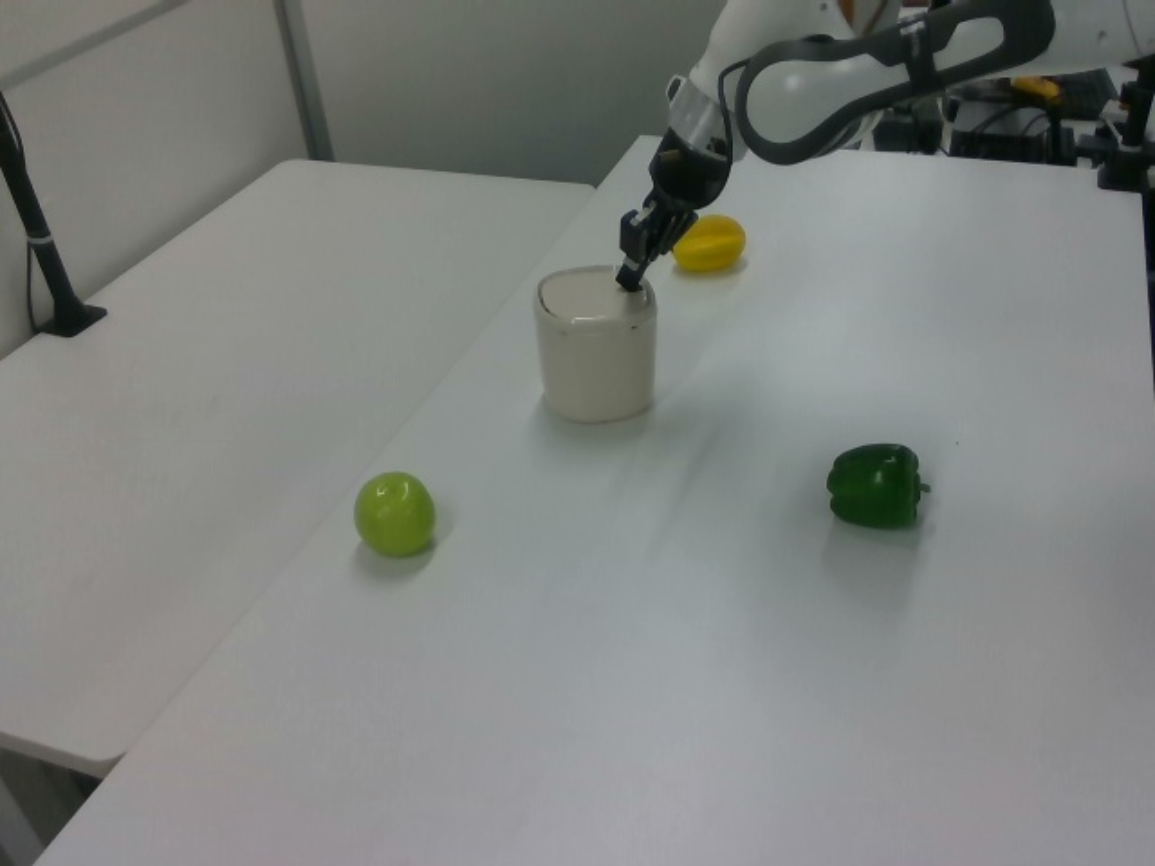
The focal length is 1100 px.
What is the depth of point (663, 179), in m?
1.10
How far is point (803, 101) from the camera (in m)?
0.92
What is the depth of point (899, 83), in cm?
89.0
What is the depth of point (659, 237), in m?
1.15
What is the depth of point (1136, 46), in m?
0.86
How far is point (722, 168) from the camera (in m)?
1.10
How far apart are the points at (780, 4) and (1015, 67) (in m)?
0.22
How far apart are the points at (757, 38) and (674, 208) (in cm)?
19.4
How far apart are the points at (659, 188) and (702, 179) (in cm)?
4.5
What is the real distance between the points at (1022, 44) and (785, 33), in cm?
22.4
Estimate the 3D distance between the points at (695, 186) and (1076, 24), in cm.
37.1
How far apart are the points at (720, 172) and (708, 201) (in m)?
0.04
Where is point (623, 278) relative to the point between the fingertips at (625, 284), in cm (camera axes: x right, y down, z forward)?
-0.3, -0.4, -1.6
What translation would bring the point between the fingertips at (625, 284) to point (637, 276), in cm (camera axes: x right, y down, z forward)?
1.3, -0.5, -1.9
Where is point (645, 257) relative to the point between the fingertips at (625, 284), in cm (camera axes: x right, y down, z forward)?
1.9, -2.3, -4.1
